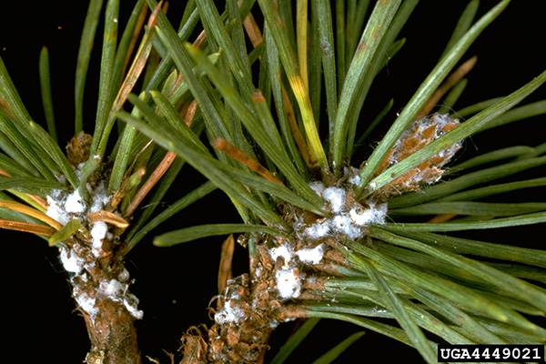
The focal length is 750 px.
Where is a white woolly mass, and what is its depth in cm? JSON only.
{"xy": [344, 213], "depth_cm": 10.5}
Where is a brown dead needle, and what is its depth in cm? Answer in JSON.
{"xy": [244, 158], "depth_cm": 9.2}
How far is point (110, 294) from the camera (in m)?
0.12
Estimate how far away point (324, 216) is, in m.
0.10
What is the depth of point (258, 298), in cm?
11.5
